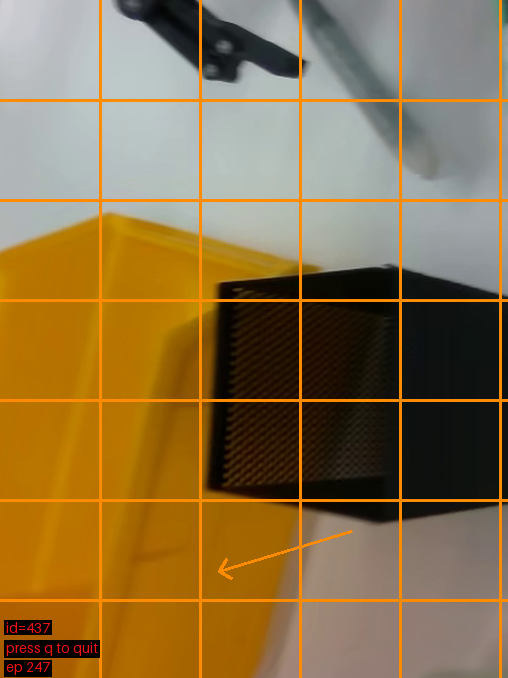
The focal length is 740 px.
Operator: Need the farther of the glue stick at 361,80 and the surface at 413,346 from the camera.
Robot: glue stick at 361,80
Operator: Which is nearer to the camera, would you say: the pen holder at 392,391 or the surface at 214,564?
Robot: pen holder at 392,391
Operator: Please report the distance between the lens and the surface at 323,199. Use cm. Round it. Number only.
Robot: 37
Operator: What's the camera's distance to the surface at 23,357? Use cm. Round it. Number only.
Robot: 36
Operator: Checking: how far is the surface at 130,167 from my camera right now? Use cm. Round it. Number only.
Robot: 48
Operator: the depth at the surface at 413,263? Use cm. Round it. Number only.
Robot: 33
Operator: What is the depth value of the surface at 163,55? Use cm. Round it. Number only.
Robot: 47
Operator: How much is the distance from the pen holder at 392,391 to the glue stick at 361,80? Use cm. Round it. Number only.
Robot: 19
